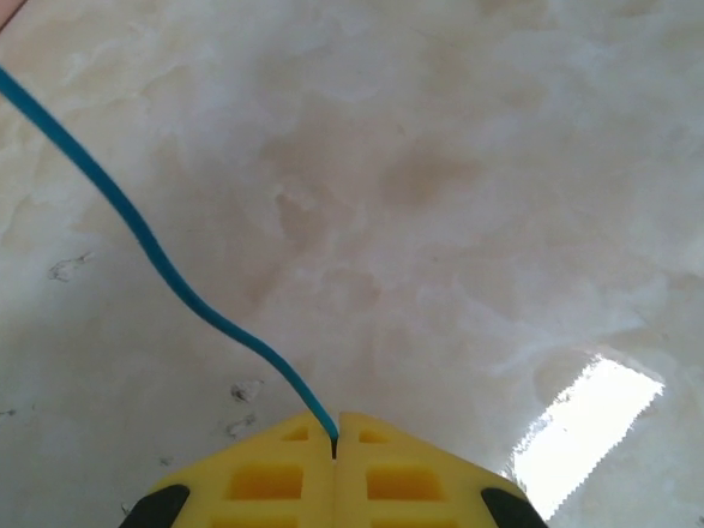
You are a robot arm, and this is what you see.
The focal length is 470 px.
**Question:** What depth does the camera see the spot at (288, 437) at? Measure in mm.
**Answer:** Roughly 80 mm.

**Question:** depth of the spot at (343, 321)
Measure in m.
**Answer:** Estimated at 0.142 m.

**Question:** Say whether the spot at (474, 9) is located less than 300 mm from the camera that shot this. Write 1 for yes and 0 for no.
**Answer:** 1

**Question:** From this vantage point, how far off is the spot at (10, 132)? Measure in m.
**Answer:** It's 0.161 m away.

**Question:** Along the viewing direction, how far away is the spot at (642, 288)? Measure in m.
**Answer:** 0.139 m.

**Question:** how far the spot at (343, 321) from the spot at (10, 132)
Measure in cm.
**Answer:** ~13.6 cm

